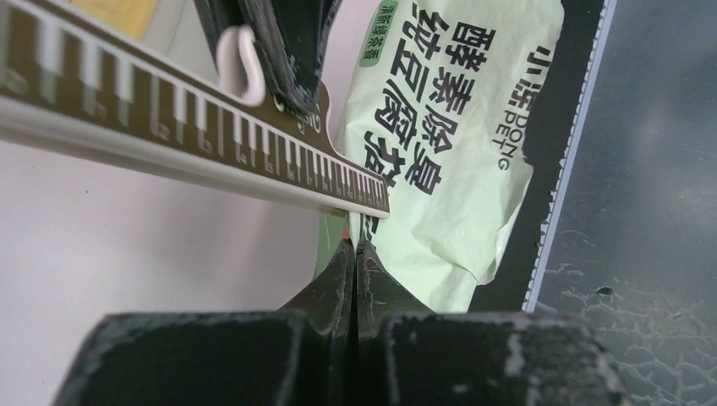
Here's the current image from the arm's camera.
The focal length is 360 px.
Straight-line distance, the surface at <480, 276> to the surface at <199, 143> (cm)? Tell me briefly.
Around 15.2 centimeters.
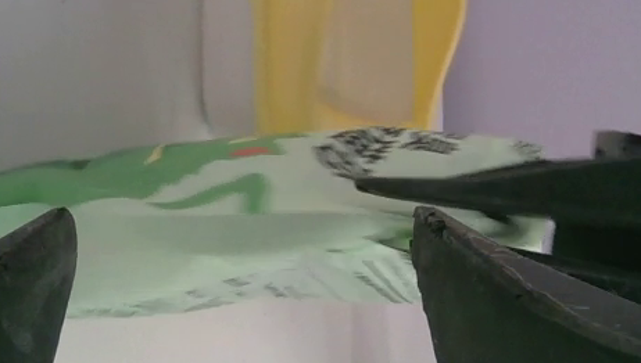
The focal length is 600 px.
Straight-line distance, the surface at <124, 83> to the surface at <175, 29> (cm)? Tell me briefly.
Around 7.2 centimeters.
